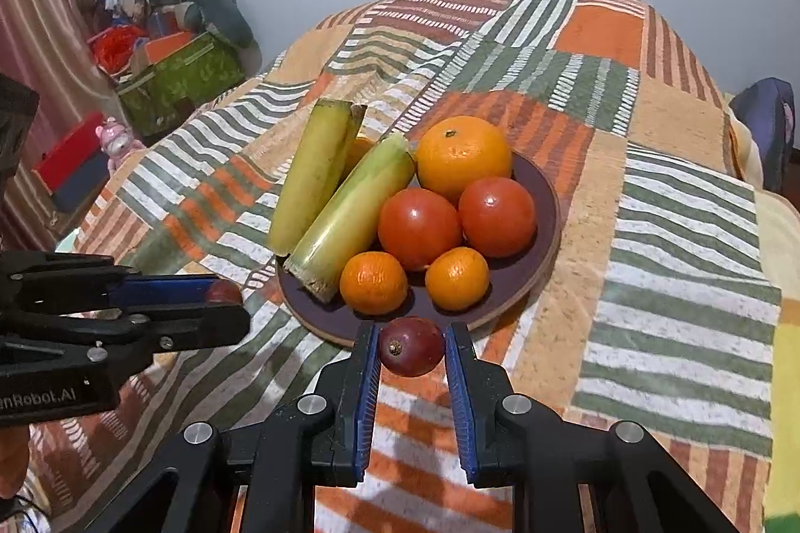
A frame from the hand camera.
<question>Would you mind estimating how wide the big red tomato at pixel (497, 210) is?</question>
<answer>Around 42 mm.</answer>
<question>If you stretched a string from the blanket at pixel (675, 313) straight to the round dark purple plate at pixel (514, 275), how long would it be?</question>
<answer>Around 99 mm.</answer>
